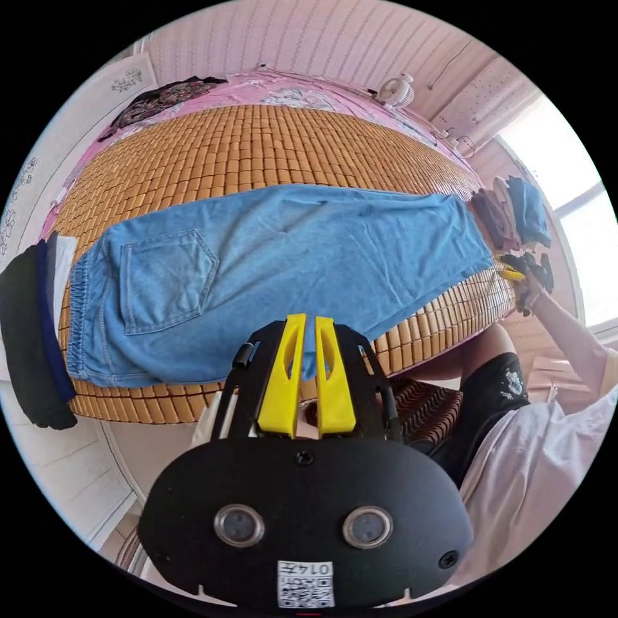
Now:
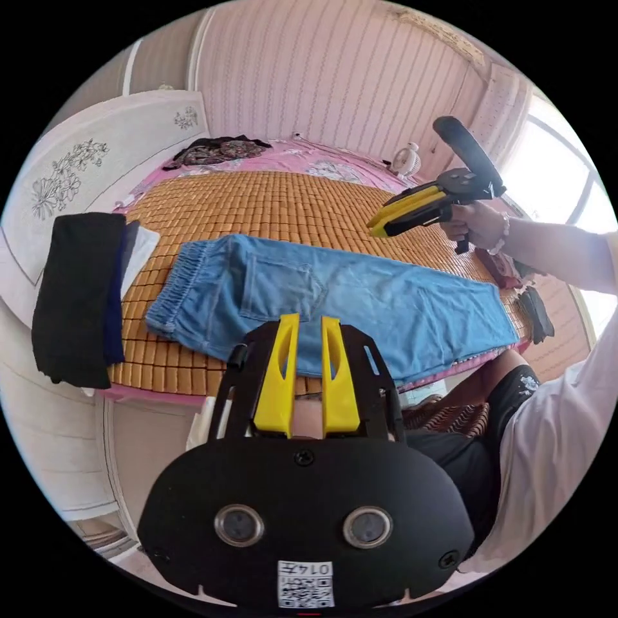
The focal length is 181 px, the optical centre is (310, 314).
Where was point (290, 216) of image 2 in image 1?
[217, 164]
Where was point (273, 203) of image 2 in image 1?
[201, 150]
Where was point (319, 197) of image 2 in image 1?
[267, 131]
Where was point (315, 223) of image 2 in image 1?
[252, 166]
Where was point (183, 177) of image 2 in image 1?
[114, 145]
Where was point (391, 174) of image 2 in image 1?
[376, 103]
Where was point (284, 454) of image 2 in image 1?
on the gripper
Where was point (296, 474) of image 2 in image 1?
on the gripper
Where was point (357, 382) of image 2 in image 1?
on the gripper
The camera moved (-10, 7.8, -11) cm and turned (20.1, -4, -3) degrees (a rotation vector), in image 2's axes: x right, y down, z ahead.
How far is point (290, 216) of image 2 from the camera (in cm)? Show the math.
Match in image 1: (217, 164)
Lens distortion: too large to triangulate
Estimated depth ≈ 49.2 cm
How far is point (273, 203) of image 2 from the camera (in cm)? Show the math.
Match in image 1: (201, 150)
Lens distortion: too large to triangulate
Estimated depth ≈ 51.9 cm
